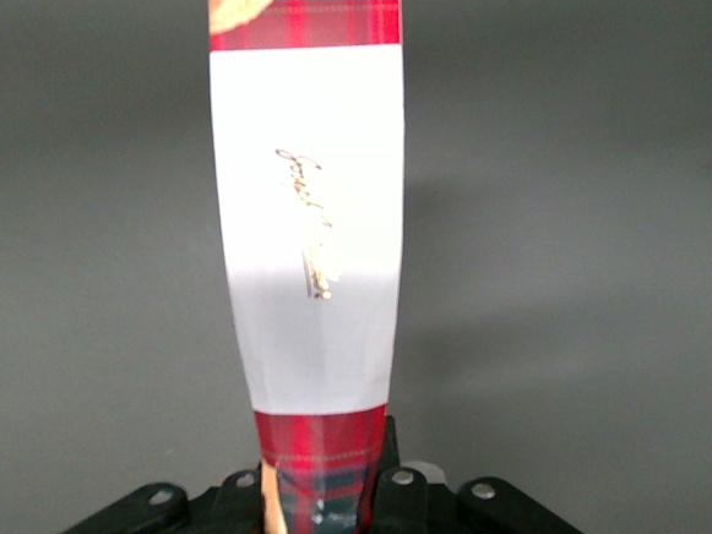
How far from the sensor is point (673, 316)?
0.865 ft

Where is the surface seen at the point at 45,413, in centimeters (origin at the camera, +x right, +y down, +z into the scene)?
(-18.9, 8.9, 28.9)

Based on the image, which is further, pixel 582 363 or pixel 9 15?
pixel 9 15

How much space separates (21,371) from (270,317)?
0.268 m

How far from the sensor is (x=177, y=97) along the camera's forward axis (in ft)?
0.935

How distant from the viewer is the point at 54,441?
0.289m

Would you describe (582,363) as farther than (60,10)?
No

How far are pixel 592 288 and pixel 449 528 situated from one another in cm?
20.5

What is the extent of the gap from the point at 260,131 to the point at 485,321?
0.664ft

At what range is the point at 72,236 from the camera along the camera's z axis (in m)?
0.289

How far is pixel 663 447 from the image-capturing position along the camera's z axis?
0.263m

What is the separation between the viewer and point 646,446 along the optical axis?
26.4 cm

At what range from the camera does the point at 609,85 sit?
268 mm

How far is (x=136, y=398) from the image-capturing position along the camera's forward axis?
0.285 metres

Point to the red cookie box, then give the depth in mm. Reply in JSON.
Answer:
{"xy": [308, 227], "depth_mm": 104}

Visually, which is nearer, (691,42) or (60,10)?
(691,42)

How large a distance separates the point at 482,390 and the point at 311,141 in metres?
0.212

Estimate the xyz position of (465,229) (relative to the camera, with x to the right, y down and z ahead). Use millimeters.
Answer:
(63, -21, 273)
